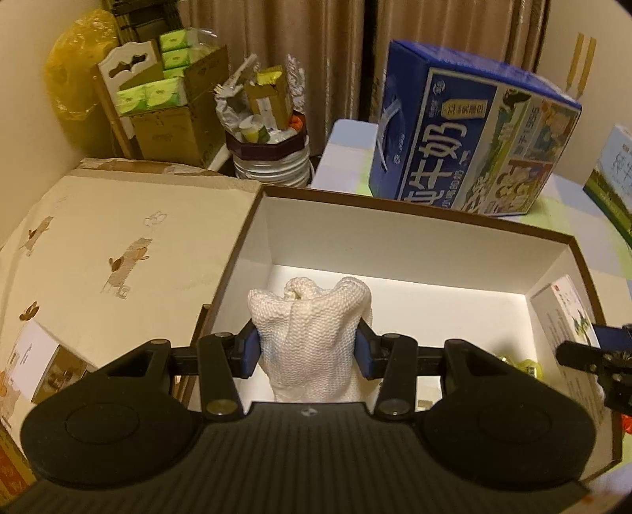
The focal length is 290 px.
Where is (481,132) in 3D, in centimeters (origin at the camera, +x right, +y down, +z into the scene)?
(19.6, -13.4, 27.4)

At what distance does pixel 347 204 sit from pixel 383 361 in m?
0.18

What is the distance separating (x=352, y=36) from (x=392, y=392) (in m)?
1.44

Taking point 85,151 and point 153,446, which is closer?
point 153,446

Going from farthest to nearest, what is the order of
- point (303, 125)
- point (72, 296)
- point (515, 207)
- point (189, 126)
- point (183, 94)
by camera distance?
1. point (303, 125)
2. point (189, 126)
3. point (183, 94)
4. point (72, 296)
5. point (515, 207)

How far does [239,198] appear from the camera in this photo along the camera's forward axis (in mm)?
847

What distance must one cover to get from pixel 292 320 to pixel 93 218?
1.01 m

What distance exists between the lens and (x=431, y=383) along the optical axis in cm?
25.2

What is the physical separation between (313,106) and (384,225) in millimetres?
1418

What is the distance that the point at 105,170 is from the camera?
3.236 feet

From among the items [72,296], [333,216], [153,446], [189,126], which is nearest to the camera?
[153,446]

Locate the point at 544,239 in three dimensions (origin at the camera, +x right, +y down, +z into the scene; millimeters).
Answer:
(246, -12, 235)

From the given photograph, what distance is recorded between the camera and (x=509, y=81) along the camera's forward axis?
22.1 centimetres

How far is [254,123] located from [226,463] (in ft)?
3.28

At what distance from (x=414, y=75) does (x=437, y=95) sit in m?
0.03

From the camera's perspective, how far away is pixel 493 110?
25.1cm

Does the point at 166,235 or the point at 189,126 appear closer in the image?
the point at 166,235

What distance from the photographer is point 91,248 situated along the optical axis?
725 mm

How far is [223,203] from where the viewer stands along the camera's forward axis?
83.1 centimetres

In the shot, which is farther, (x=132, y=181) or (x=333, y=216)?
(x=132, y=181)

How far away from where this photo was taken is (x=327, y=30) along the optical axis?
3.563ft

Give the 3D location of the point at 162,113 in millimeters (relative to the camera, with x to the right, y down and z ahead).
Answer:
(-484, -450, 814)

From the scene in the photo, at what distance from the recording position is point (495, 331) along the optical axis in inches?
11.23
